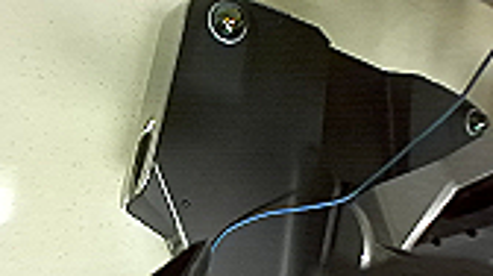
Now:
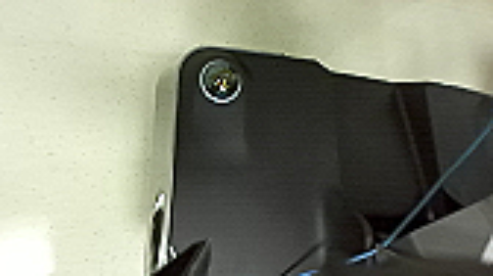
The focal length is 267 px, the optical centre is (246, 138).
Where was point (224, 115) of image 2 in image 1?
[225, 55]
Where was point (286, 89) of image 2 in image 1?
[286, 46]
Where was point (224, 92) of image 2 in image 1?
[229, 31]
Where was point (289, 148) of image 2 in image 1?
[279, 100]
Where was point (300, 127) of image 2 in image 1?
[293, 84]
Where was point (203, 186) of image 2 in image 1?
[194, 116]
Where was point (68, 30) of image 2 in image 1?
out of view
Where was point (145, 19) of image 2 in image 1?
out of view
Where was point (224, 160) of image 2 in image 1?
[218, 97]
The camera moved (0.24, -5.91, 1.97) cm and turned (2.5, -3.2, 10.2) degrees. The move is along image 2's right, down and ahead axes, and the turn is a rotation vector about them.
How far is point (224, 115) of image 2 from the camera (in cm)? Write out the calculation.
Match in image 1: (225, 55)
Lens distortion: small
With the camera's turn undone = (225, 55) rotated by (-2.5, 3.2, -10.2) degrees = (227, 71)
Shift in y = 71 − 115 = -44 px
Pixels from centre = 71 − 138 = -67 px
Depth = (focal length × move down − pixels from centre × move ahead) ÷ shift = (267 × (-5.91) − (-67) × 1.97) ÷ (-44) = (-1577.97 − (-131.99)) ÷ (-44) = -1445.98 ÷ (-44) = 32.9 cm
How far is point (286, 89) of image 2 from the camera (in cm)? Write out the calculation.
Match in image 1: (286, 46)
Lens distortion: small
With the camera's turn undone = (286, 46) rotated by (-2.5, 3.2, -10.2) degrees = (285, 51)
Shift in y = 51 − 89 = -38 px
Pixels from centre = 51 − 138 = -87 px
Depth = (focal length × move down − pixels from centre × move ahead) ÷ shift = (267 × (-5.91) − (-87) × 1.97) ÷ (-38) = (-1577.97 − (-171.39)) ÷ (-38) = -1406.58 ÷ (-38) = 37.0 cm
